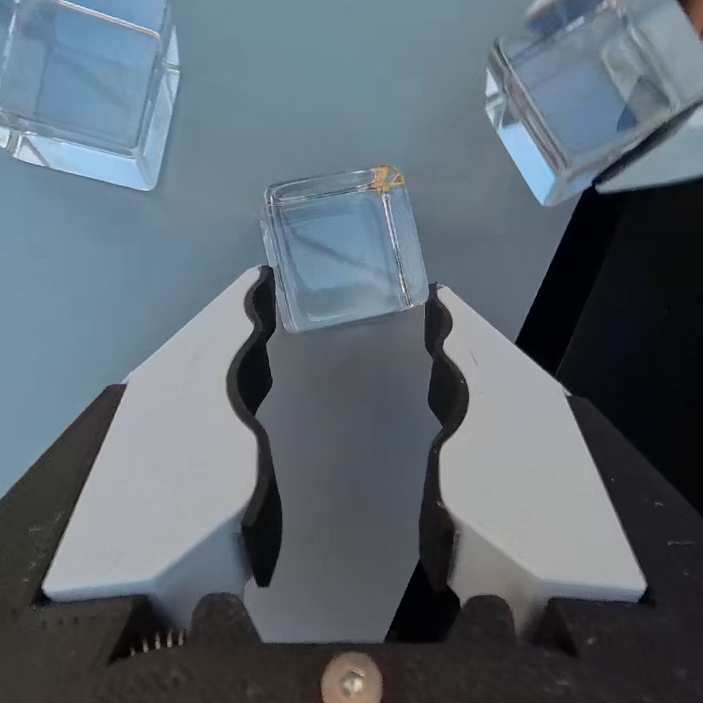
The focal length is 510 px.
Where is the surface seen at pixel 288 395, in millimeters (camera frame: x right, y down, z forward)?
(-20, 13, 165)

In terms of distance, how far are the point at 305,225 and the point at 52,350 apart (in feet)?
0.27

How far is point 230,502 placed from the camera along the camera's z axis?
0.241 feet

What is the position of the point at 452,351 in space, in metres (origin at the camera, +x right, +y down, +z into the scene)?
(0.020, 0.000, 0.104)

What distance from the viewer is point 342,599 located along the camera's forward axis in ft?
0.56

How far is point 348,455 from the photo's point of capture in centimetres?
17.0

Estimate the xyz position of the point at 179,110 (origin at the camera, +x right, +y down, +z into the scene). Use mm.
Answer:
(-53, -74, 155)

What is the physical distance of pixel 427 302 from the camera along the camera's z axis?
13.8cm

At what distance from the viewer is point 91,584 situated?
64 mm

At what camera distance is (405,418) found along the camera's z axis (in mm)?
175

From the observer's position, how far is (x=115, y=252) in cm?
15.1

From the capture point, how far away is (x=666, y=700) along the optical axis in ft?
0.18

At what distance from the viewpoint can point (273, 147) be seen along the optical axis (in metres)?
0.16
